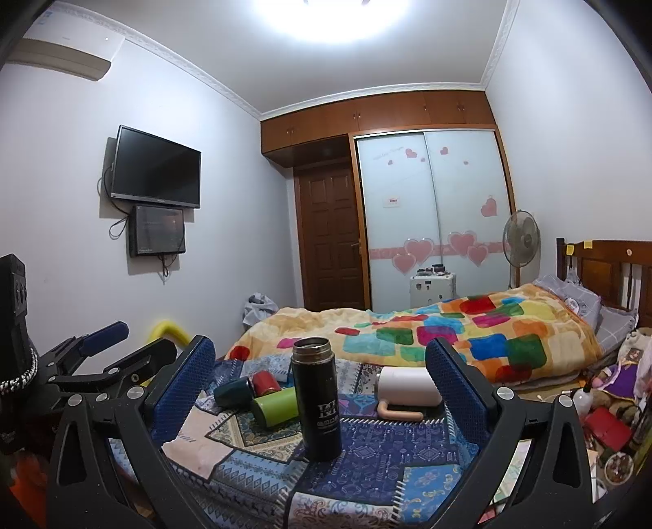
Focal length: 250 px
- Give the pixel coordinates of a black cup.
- (318, 393)
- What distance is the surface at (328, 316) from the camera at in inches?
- about 48.2 in
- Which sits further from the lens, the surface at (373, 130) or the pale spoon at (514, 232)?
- I don't see a pale spoon.
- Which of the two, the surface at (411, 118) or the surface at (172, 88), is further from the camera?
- the surface at (411, 118)
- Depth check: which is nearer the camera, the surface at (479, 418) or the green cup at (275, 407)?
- the surface at (479, 418)
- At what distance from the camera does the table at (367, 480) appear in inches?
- about 10.4 in
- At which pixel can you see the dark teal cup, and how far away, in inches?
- (232, 393), 19.2 in
